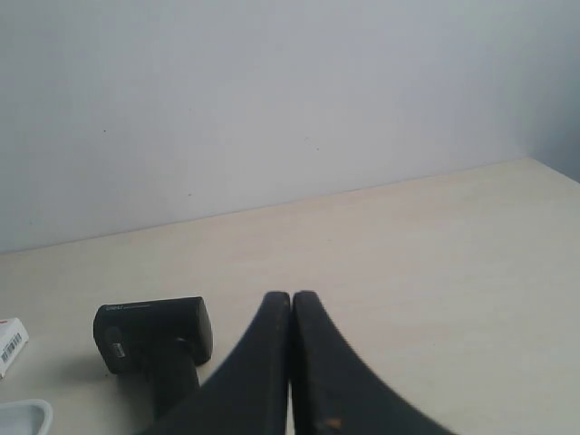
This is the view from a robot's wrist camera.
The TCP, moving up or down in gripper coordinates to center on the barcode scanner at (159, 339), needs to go 17.6 centimetres down.
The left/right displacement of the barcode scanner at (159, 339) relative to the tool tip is 11.1 centimetres to the left.
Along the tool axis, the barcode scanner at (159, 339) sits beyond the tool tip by 22.4 centimetres.
